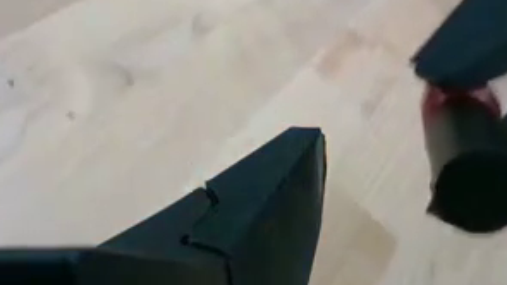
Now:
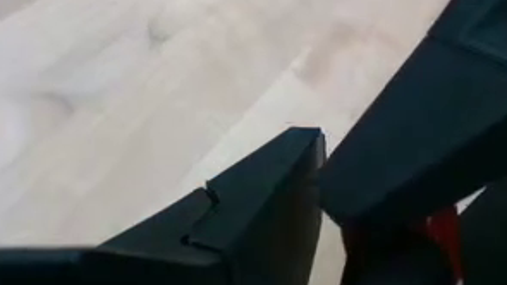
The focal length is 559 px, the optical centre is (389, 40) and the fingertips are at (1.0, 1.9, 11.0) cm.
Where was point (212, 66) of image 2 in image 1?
[246, 56]
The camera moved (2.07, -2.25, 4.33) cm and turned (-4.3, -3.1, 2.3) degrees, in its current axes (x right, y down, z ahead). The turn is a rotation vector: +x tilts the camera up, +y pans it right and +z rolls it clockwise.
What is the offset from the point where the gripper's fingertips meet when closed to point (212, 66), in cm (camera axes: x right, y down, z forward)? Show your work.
Same point in image 1: (246, 56)
Lens distortion: small
Corrected for the turn = (246, 56) rotated by (4.3, 3.1, -2.3) degrees = (278, 19)
Disparity in x = 278 - 212 = 66 px
Pixels from centre = 278 - 389 = -111 px
Depth = (focal length * move right - pixels from centre * move ahead) / disparity = (559 * 2.07 - (-111) * 4.33) / 66 = (1157.13 - (-480.63)) / 66 = 1637.76 / 66 = 24.8 cm
Right of the camera = (x - centre x) * depth / focal length = (212 - 389) * 24.8 / 559 = -7.9 cm
Down from the camera = (y - centre y) * depth / focal length = (66 - 40) * 24.8 / 559 = 1.2 cm
From the fingertips = (right, down, depth) - fingertips = (-7.9, 1.2, 24.8) - (1.0, 1.9, 11.0) = (-8.9, -0.7, 13.8) cm
Between the fingers? no
